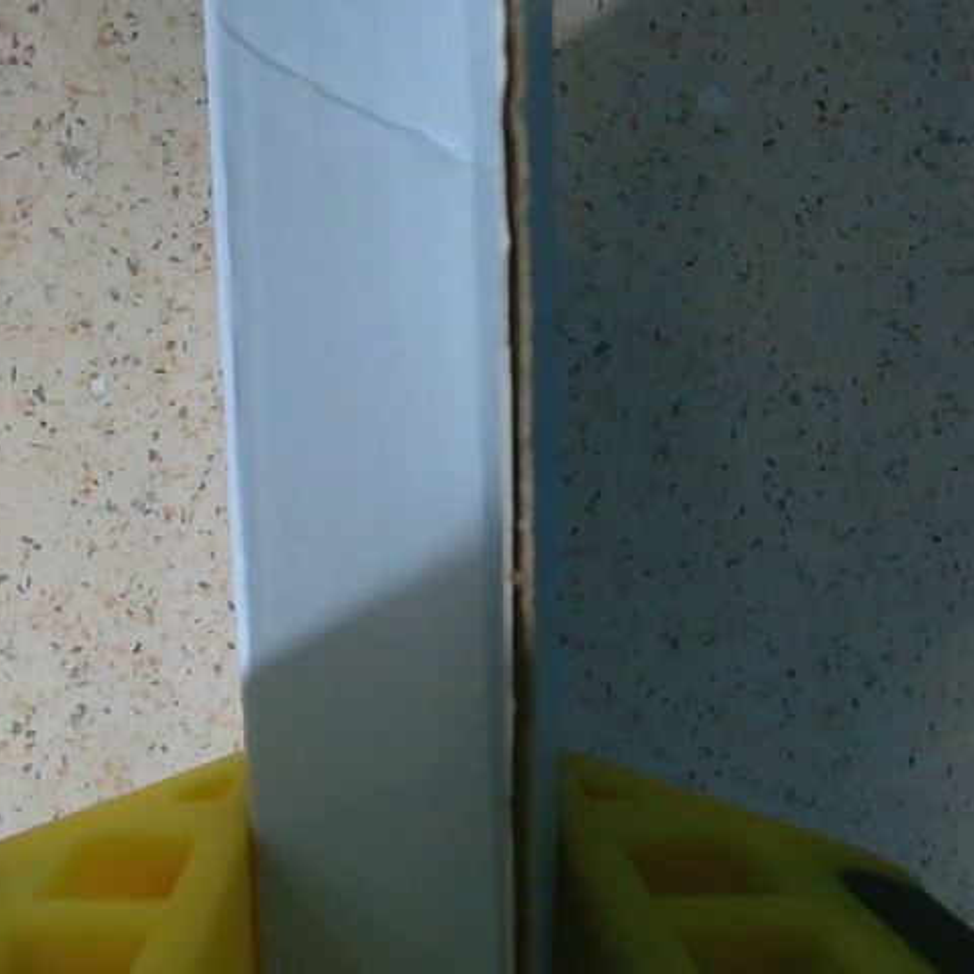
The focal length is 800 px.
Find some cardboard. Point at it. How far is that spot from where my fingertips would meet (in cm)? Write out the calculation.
Where the fingertips would meet: at (404, 790), depth: about 9.3 cm
Cardboard: at (378, 293), depth: about 6.8 cm
Forward = object depth - fingertip depth = 6.8 - 9.3 = -2.5 cm
Right of the fingertips: about -0.3 cm
Down from the fingertips: about -5.2 cm
Straight-line distance = sqrt(forward^2 + right^2 + down^2) = sqrt((-2.5)^2 + (-0.3)^2 + (-5.2)^2) = 5.8 cm
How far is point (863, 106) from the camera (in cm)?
21.6
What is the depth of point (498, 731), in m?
0.069
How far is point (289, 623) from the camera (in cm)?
7.0
